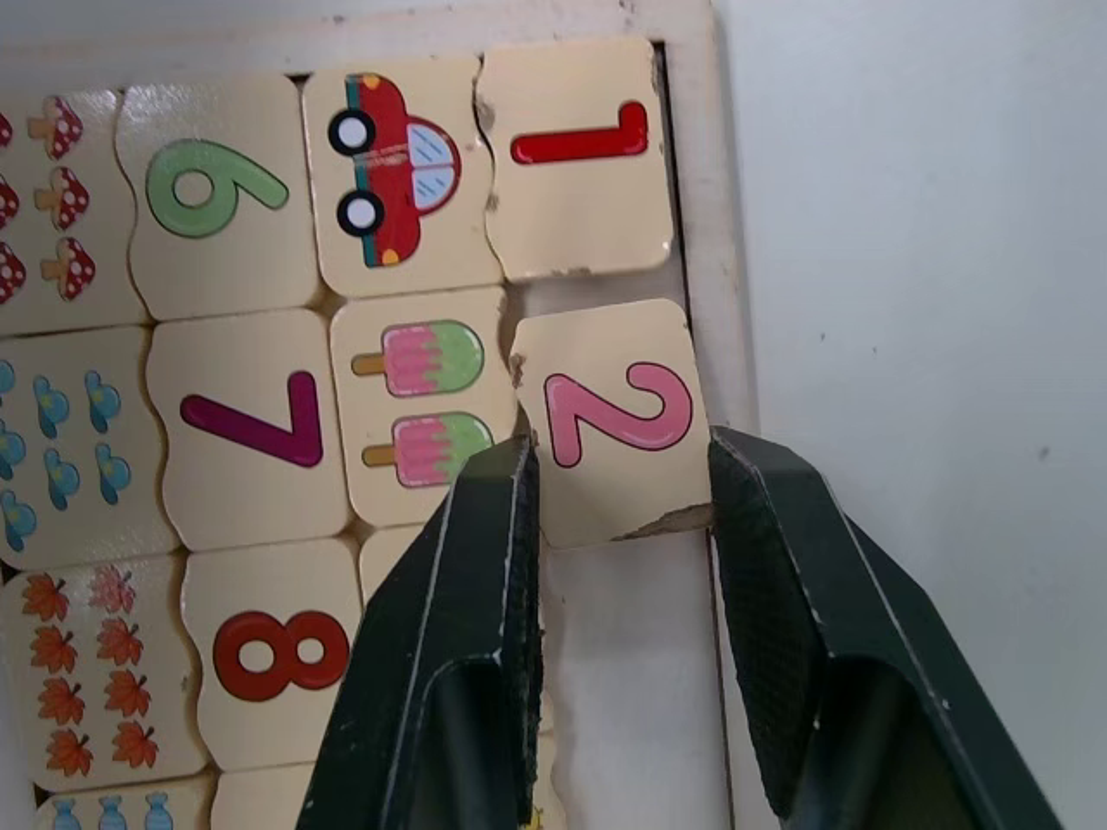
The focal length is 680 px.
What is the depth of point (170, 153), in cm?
10.4
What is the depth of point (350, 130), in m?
0.104
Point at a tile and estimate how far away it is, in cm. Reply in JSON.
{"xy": [606, 376], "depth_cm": 10.1}
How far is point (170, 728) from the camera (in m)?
0.109
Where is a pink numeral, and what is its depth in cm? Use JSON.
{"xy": [571, 405], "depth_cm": 10.1}
